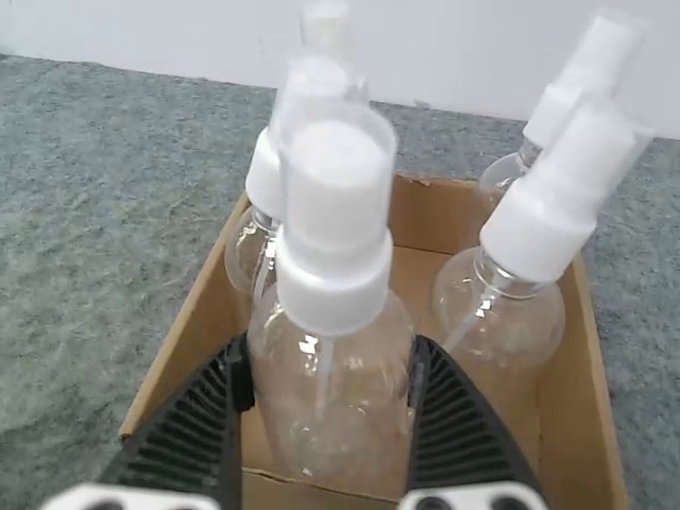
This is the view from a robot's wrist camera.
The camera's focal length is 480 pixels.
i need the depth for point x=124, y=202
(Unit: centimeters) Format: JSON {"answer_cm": 29.2}
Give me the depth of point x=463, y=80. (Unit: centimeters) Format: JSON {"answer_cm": 39.3}
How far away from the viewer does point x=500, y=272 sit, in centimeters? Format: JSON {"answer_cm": 13.8}
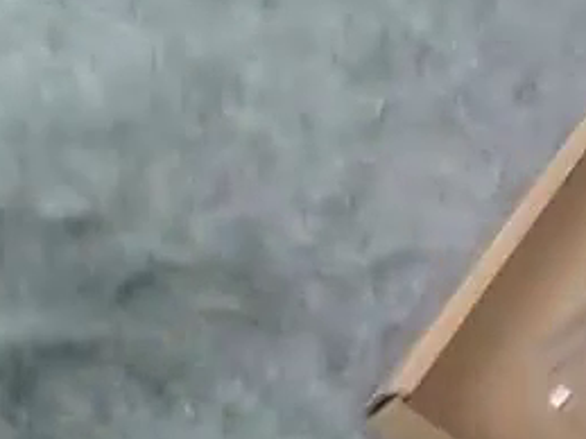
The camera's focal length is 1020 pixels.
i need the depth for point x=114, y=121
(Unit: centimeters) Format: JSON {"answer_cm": 31.2}
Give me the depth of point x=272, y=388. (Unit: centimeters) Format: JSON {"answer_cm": 28.5}
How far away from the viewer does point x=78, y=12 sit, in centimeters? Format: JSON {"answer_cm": 32.5}
